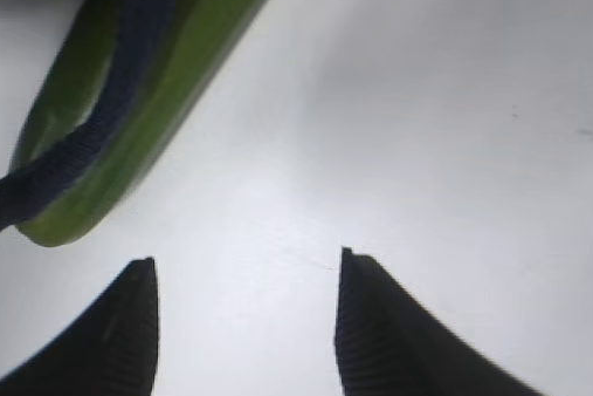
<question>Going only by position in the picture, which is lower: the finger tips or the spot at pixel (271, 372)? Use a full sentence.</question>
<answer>The spot at pixel (271, 372) is lower in the picture.</answer>
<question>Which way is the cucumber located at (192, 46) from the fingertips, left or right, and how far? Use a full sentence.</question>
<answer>The lateral shift required before the jaws line up with the cucumber located at (192, 46) is 0.6 inches left.</answer>
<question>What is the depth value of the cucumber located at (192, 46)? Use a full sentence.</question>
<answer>The estimated depth of the cucumber located at (192, 46) from the camera is 7.0 inches.</answer>
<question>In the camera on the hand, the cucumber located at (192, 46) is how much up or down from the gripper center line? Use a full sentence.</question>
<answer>In the wrist camera image, the vertical offset of the cucumber located at (192, 46) from the gripper's pointing line is 1.4 inches up.</answer>
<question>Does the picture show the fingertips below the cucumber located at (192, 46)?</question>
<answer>Yes.</answer>
